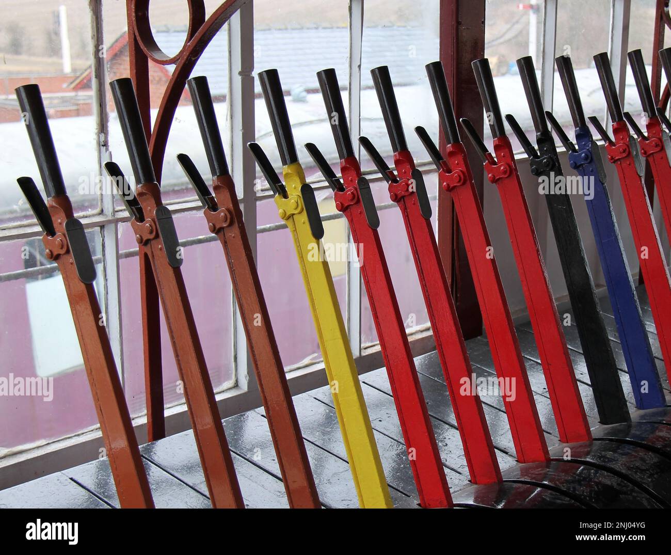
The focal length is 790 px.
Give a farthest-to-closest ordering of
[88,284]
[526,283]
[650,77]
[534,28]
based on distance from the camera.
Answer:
[650,77] → [534,28] → [526,283] → [88,284]

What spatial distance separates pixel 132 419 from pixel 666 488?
7.47 feet

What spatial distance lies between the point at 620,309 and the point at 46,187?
191 centimetres

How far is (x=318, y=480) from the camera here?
2752mm

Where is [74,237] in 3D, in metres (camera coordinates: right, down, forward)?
(-0.52, -0.08, 1.56)

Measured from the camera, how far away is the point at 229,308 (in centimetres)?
381

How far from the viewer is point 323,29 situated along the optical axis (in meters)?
3.99

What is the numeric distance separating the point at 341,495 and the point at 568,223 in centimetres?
116

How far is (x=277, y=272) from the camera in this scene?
4.76 meters

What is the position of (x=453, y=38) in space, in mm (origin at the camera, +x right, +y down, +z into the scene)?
(597, -1202, 3957)

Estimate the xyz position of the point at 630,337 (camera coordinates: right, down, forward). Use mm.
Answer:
(1009, 206, 2682)

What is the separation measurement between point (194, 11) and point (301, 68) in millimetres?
1558

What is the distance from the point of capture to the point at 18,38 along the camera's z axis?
119 inches

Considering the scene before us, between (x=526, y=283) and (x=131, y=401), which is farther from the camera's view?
(x=131, y=401)

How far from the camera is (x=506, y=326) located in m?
2.22

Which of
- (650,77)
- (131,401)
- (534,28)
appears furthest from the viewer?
(650,77)

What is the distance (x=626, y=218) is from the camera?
226 inches

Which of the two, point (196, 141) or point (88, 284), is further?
point (196, 141)

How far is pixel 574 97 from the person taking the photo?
98.7 inches

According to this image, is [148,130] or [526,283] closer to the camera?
[526,283]

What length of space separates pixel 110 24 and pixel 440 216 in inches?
79.2

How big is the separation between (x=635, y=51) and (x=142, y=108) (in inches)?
69.1

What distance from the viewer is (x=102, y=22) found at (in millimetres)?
3141
